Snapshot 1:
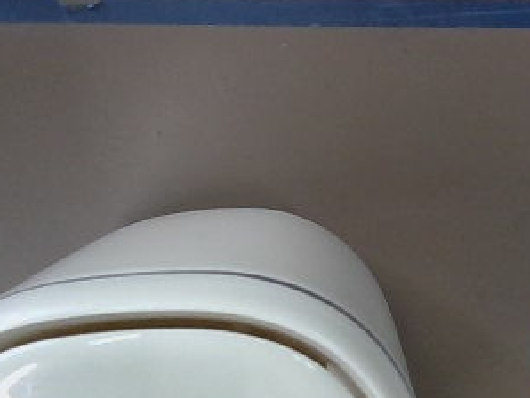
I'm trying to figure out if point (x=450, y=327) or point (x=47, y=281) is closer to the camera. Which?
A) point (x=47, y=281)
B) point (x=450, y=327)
A)
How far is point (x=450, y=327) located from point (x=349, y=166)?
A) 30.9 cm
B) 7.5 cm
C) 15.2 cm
B)
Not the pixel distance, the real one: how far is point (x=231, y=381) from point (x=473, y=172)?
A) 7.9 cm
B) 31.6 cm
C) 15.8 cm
C)
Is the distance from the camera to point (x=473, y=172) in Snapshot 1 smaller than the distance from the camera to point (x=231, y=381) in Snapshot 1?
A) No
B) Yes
A)
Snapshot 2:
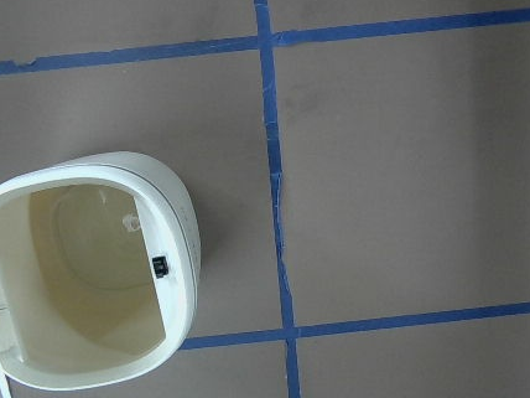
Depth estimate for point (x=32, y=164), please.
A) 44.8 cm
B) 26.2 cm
A)
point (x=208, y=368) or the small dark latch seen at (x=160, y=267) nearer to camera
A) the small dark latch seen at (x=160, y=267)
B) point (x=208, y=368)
A)
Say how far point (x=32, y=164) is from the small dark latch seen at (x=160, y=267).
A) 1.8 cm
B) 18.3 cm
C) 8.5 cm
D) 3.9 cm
B)
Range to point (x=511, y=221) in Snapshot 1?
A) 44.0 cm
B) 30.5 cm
B)
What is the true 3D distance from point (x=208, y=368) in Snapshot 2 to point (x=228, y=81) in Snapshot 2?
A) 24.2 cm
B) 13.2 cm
A)
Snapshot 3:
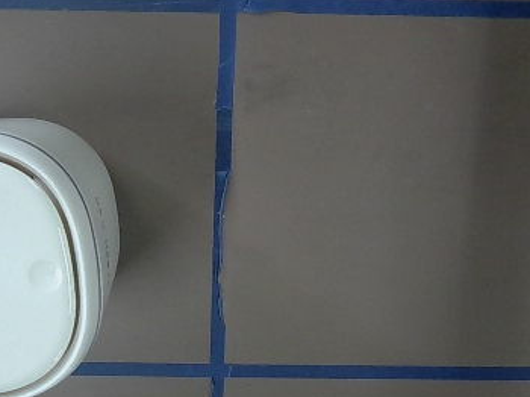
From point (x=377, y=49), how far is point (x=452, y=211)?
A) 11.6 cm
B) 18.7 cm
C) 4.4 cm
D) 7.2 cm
A)
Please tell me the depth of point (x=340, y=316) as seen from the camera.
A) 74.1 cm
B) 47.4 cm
B)
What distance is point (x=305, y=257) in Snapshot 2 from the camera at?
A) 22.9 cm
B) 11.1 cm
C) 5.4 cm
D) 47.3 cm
D)
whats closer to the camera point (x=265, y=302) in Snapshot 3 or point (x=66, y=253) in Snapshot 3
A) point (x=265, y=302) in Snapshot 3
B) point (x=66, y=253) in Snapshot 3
B)
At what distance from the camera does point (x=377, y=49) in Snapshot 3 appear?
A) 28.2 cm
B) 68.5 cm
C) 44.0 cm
C)
